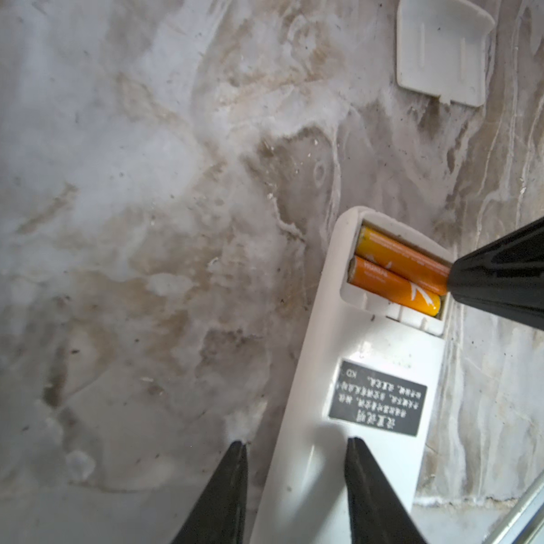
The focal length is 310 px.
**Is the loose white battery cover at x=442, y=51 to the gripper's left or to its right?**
Right.

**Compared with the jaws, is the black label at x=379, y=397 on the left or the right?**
Right.

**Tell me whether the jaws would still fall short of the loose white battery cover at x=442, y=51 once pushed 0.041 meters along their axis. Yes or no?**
Yes.

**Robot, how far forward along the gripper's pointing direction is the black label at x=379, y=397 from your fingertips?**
1.3 centimeters.

